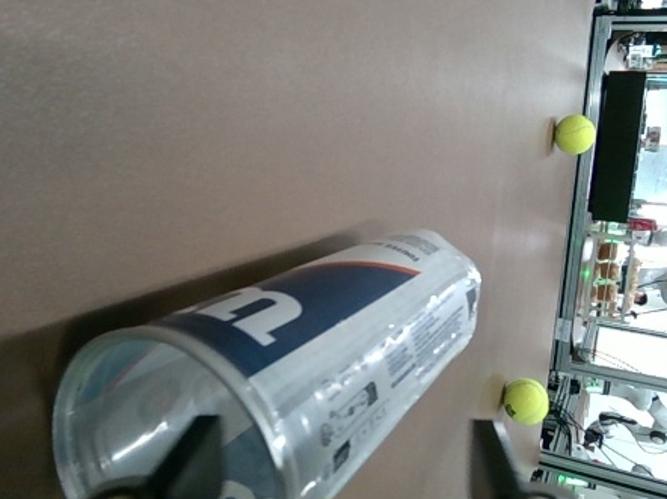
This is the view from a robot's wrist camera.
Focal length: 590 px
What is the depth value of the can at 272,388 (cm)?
around 15 centimeters
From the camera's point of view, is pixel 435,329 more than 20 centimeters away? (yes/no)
yes
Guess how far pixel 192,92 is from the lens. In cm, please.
around 20 centimeters
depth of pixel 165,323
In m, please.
around 0.16 meters
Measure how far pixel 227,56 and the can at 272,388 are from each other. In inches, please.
around 5 inches
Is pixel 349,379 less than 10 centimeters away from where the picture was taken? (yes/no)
no
